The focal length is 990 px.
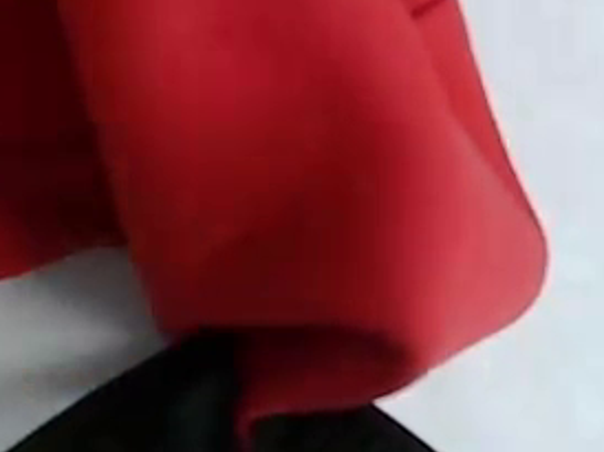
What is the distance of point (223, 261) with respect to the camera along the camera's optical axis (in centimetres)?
10.8

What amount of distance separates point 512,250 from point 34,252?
55 millimetres

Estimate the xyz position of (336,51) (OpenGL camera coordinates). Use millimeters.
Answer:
(3, 17, -99)

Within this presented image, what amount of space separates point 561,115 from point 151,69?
0.178 ft

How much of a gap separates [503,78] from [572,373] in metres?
0.04

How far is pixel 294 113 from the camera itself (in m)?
0.10

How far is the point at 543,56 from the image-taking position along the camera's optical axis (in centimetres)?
12.3

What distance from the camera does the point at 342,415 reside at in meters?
0.12

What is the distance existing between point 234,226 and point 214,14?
22 mm

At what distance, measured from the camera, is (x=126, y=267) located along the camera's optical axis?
11.9 cm

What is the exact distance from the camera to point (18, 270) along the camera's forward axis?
0.11 metres

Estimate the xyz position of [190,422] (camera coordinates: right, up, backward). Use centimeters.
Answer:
(-1.3, -2.2, -11.3)

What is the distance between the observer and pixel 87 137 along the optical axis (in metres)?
0.11

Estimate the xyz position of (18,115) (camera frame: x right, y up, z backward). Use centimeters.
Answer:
(-3.1, 1.2, -11.0)

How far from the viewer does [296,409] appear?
114 mm

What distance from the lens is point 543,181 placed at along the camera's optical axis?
0.413 feet

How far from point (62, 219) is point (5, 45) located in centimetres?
2.0

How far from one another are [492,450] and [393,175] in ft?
0.16
